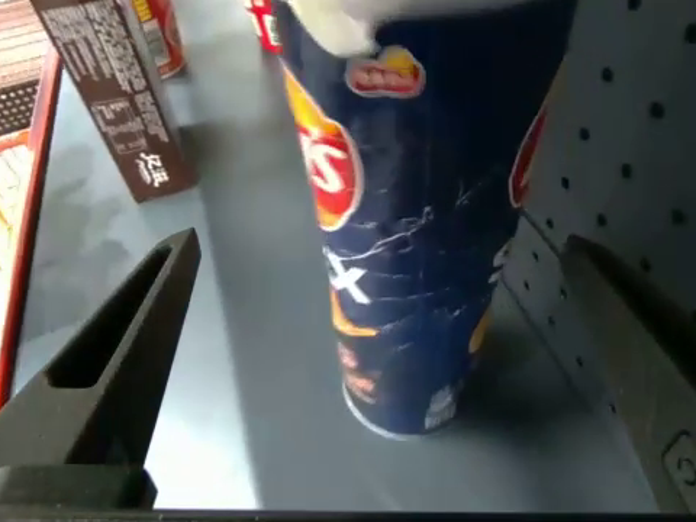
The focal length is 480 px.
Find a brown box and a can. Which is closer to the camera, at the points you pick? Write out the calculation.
Brown box: pixel (93, 26), depth ≈ 27.6 cm
Can: pixel (421, 113), depth ≈ 10.3 cm
Depths: 10.3 < 27.6
Closer to the camera: can
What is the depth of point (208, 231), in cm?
35.4
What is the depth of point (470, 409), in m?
0.25
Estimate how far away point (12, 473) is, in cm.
6.2
